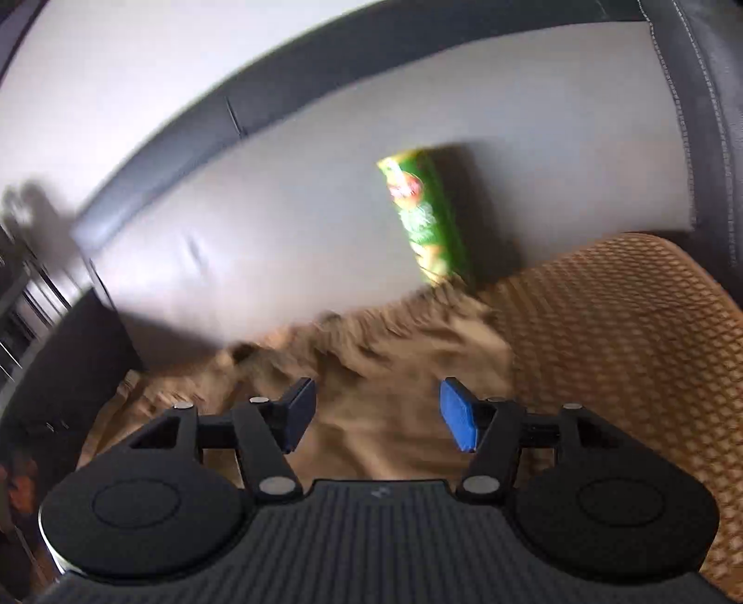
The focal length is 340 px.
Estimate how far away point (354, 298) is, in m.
0.542
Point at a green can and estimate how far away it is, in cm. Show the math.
Position in the image: (413, 183)
Opposite edges: (400, 153), (450, 275)
Size in pixels = √((450 − 400)² + (275 − 153)²) = 132 px
Actual size ≈ 17.0 cm
Distance from the camera = focal length × actual size / size in pixels = 340 × 17.0 / 132 = 43.8 cm
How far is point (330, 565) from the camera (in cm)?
3.8
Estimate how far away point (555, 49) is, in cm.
31.8
